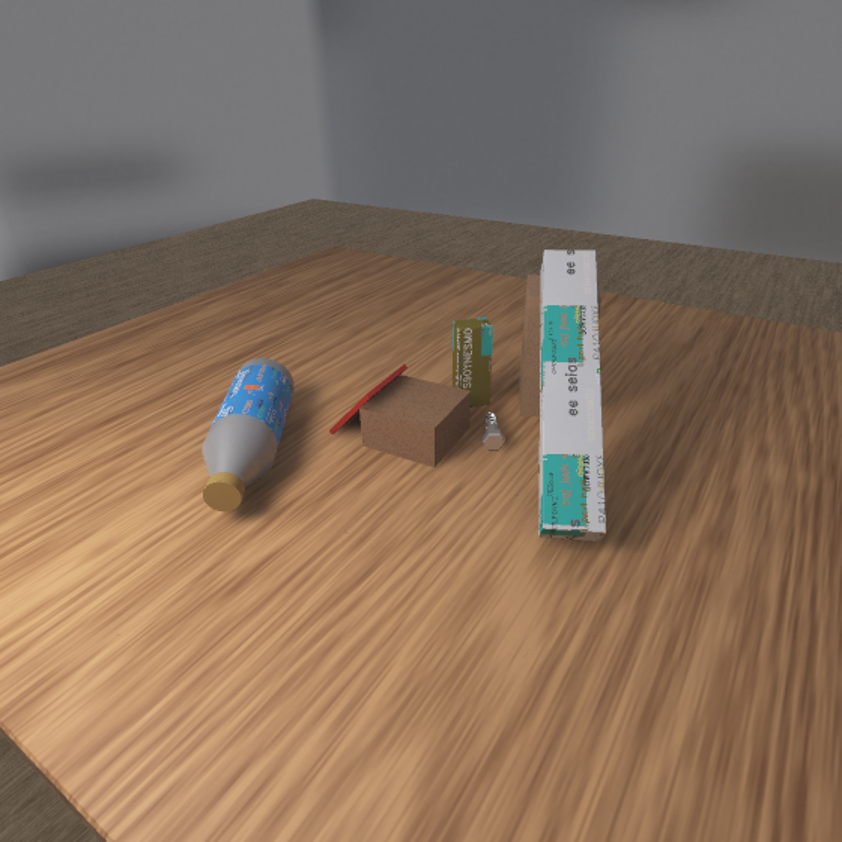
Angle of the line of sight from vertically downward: 58°
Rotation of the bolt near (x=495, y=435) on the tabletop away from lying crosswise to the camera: 88°
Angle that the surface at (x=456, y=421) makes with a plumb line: 0°
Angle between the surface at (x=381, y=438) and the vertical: 0°
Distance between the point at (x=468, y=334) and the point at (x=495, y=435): 4.3 inches
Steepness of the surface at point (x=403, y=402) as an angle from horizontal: 0°
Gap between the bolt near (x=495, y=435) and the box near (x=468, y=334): 1.5 inches
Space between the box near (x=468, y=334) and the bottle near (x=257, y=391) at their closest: 6.7 inches
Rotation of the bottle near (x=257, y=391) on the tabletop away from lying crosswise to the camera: 87°
